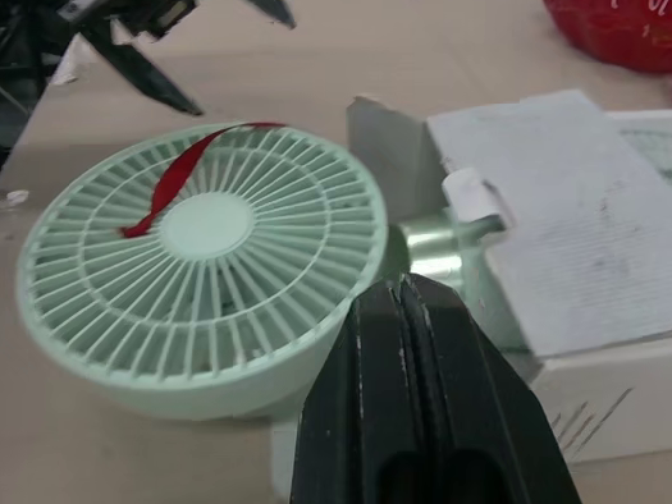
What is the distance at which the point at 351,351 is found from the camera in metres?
0.072

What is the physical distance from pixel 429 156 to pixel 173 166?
125 millimetres

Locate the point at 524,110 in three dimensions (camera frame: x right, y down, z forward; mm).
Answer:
(92, -69, 241)

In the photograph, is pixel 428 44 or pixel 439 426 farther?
pixel 428 44

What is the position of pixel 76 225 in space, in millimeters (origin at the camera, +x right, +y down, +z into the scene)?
(-105, -11, 207)

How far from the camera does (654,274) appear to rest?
0.545ft

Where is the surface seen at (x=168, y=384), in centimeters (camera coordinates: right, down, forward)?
(-5.2, 4.1, 15.9)

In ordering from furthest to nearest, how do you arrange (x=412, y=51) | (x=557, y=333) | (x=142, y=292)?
(x=412, y=51), (x=142, y=292), (x=557, y=333)

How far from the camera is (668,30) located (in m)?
0.553

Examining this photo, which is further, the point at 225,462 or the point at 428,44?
the point at 428,44

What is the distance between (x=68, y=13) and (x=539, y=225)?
0.245 m

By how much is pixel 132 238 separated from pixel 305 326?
0.081m

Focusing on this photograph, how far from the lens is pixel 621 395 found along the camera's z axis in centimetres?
16.8

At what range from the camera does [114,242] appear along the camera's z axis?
199 mm

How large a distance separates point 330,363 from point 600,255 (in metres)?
0.142

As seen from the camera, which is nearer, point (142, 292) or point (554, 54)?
point (142, 292)

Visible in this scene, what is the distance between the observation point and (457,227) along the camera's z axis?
0.200m

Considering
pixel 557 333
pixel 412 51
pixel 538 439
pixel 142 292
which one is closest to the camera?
pixel 538 439

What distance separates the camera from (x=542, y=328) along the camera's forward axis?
159mm

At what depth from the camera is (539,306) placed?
0.541 feet

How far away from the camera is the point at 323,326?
0.171 meters

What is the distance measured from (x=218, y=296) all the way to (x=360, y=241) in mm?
56

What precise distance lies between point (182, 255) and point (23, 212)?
18.5 cm
